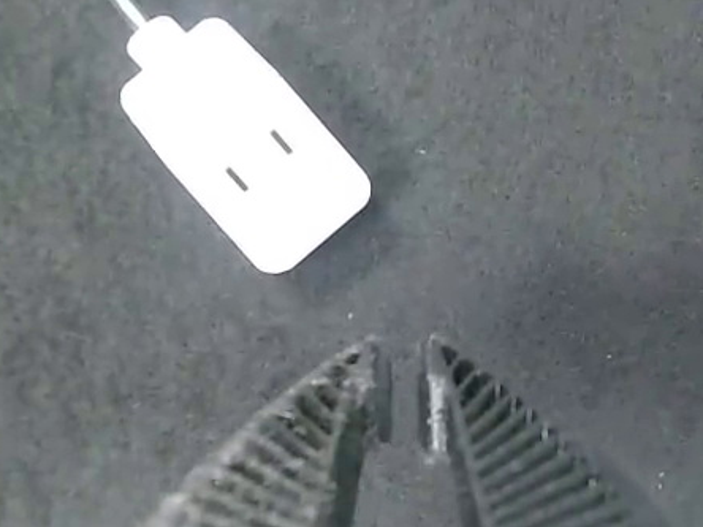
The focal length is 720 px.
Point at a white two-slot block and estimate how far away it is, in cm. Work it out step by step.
Location: (239, 138)
Endpoints: (141, 27), (327, 237)
Size in the image = √((327 − 141)² + (237 − 27)²) = 281 px
Actual size ≈ 5.8 cm
Distance = focal length × actual size / size in the image = 720 × 5.8 / 281 = 14.9 cm
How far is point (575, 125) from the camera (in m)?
0.177
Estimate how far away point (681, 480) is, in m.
0.183
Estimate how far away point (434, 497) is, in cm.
17.7
